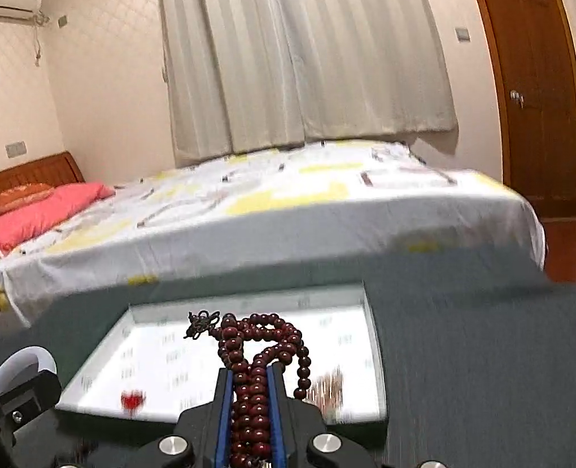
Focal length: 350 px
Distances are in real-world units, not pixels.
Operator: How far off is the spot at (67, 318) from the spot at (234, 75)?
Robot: The direct distance between the spot at (234, 75) and the spot at (67, 318) works out to 167.4 centimetres.
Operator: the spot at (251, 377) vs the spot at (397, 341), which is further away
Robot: As for the spot at (251, 377) and the spot at (397, 341), the farther away is the spot at (397, 341).
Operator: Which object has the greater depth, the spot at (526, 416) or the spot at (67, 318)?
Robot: Given the spot at (526, 416) and the spot at (67, 318), the farther one from the lens is the spot at (67, 318).
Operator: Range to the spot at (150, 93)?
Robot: Looking through the camera, the spot at (150, 93) is about 197.4 centimetres away.
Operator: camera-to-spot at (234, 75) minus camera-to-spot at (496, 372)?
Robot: The distance from the camera to the spot at (234, 75) exceeds that to the spot at (496, 372) by 156.2 centimetres.
